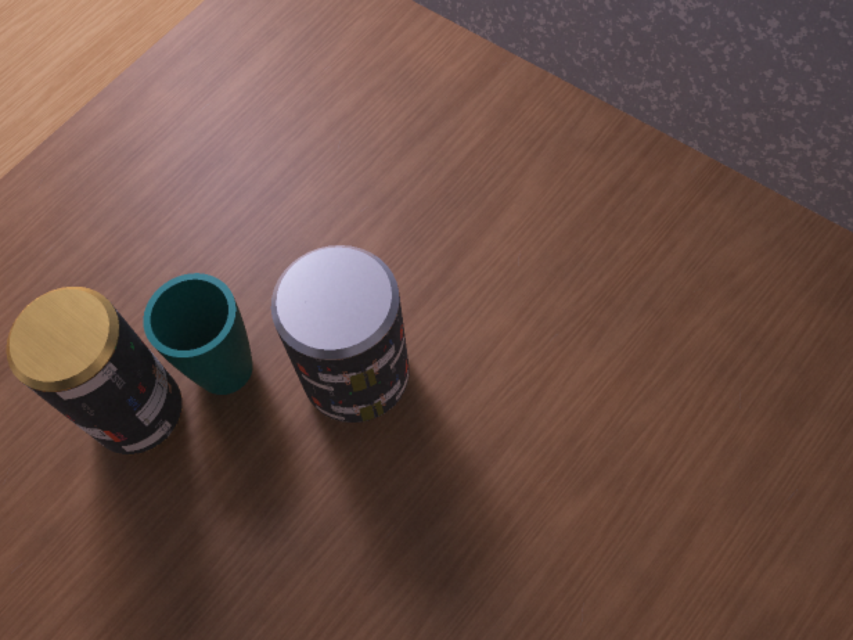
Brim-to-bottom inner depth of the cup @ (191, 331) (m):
0.080 m
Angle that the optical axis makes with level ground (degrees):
63°
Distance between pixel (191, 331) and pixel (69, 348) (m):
0.111 m
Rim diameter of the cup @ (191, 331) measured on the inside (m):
0.049 m
